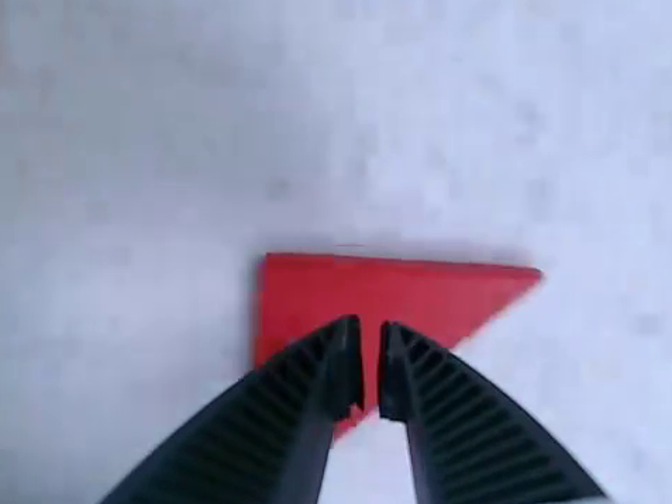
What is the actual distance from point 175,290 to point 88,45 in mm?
62

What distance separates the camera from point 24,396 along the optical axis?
0.177 metres

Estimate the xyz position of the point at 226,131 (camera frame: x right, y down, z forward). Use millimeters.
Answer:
(-27, -29, 158)

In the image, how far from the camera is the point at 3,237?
0.549 feet

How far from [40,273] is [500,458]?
129 mm

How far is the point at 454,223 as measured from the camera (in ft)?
0.520

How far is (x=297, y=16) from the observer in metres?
0.150

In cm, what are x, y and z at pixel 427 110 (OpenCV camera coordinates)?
(2.2, -3.4, 15.3)

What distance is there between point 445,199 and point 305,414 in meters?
0.074

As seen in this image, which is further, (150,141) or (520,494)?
(150,141)

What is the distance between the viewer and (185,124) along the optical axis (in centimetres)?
15.8

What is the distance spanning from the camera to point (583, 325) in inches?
6.38

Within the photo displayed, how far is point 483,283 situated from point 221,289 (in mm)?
67

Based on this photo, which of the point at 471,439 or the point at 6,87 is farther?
the point at 6,87

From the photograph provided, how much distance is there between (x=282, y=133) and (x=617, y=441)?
0.400 ft

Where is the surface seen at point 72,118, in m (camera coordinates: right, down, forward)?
(-0.063, -0.032, 0.159)

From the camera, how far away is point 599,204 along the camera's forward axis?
6.09 inches

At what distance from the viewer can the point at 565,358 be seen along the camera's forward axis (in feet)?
0.540

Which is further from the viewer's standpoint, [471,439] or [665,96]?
[665,96]

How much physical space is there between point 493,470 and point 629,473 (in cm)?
10.8

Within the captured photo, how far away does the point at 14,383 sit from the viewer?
17.7 cm
